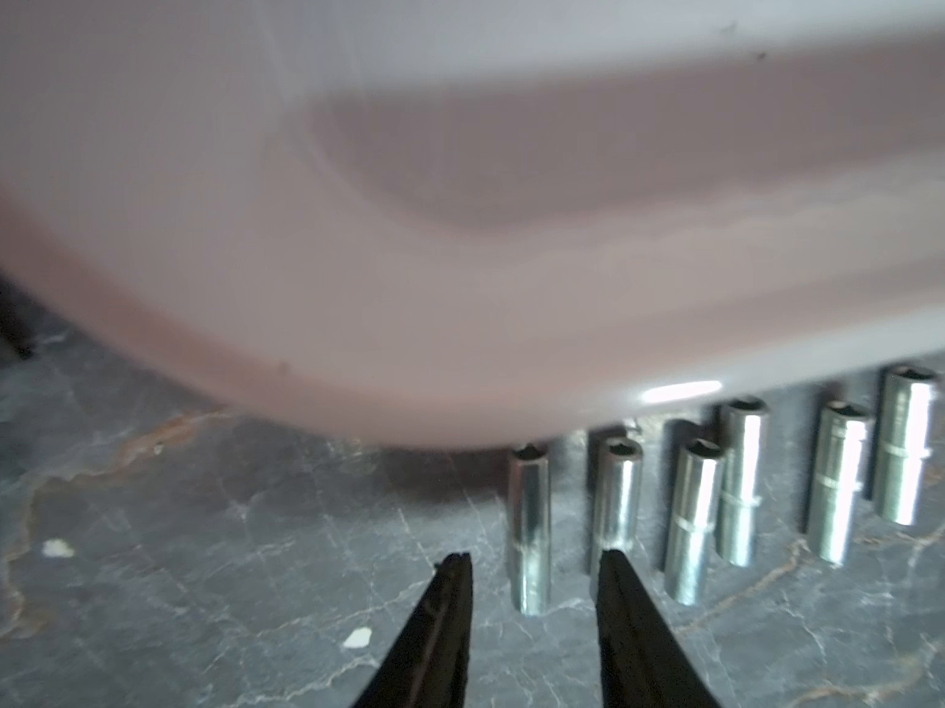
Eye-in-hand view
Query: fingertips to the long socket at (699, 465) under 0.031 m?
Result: no
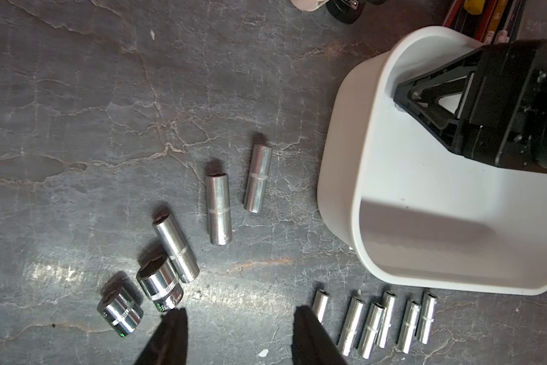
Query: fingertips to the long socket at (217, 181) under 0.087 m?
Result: no
